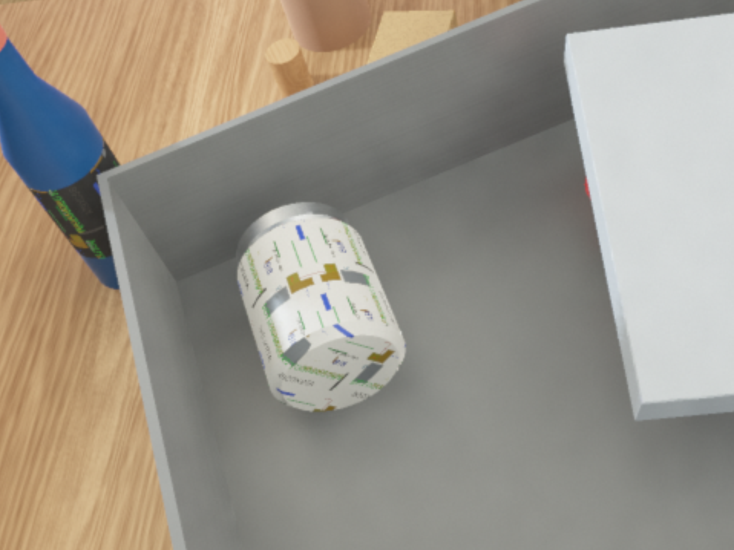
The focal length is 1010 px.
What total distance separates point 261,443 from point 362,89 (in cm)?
23.5

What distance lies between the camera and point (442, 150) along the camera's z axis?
0.72 meters

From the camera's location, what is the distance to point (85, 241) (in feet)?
2.29

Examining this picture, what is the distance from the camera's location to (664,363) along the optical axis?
1.708 ft

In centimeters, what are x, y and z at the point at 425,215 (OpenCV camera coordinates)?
(4.1, -4.2, 71.7)

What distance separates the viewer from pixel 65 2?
3.206 feet

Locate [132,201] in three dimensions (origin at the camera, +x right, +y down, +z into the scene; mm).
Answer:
(-154, -48, 664)

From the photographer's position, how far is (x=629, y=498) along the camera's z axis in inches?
22.30

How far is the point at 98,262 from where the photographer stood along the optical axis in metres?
0.72

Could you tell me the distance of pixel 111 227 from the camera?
61.6 cm

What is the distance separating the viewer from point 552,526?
567mm

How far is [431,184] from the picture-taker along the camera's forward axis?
732 millimetres

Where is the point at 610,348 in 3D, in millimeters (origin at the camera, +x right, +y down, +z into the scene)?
(149, 45, 623)
